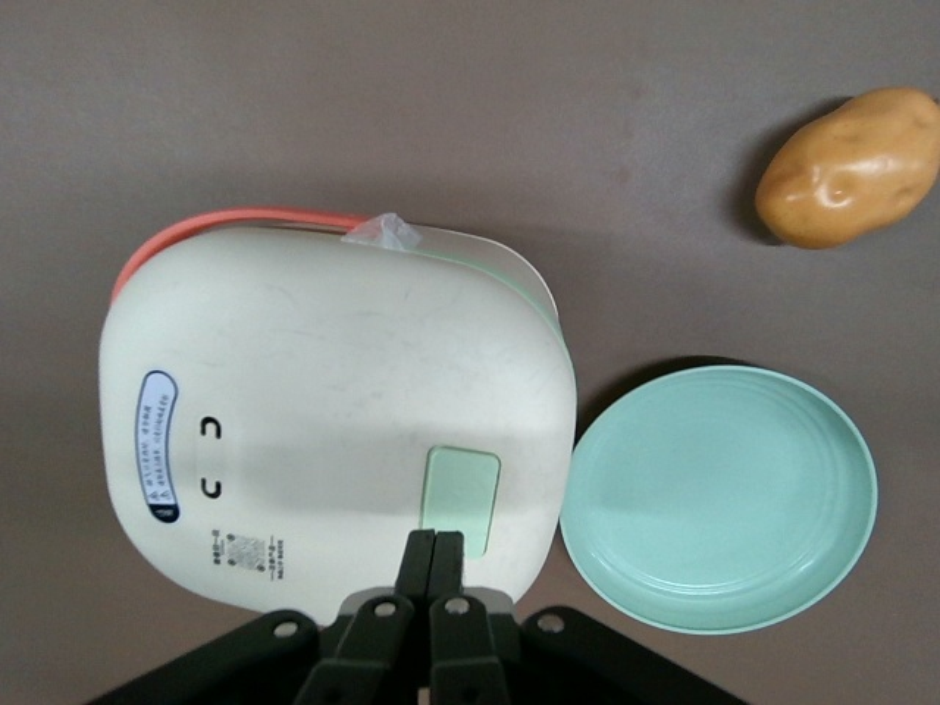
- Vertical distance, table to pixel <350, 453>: 189mm
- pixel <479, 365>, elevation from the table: 184mm
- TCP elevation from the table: 232mm
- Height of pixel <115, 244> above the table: 0mm
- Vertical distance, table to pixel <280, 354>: 187mm
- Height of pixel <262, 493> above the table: 188mm
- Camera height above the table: 364mm
